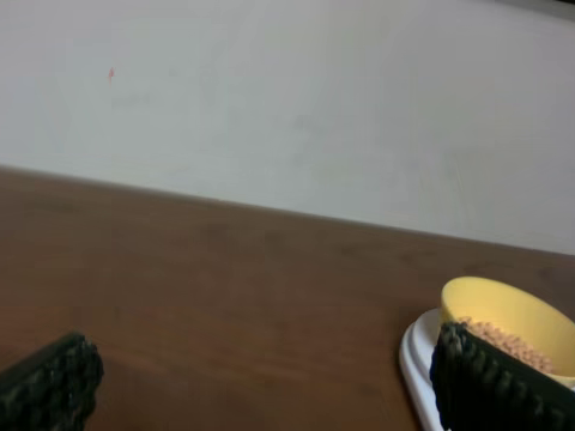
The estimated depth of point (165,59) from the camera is 53 centimeters.
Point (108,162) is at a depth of 58 centimeters.
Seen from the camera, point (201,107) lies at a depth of 56 centimeters.
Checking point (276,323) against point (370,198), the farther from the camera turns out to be point (370,198).
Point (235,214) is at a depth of 58 centimeters.
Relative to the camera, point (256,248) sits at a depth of 51 centimeters.
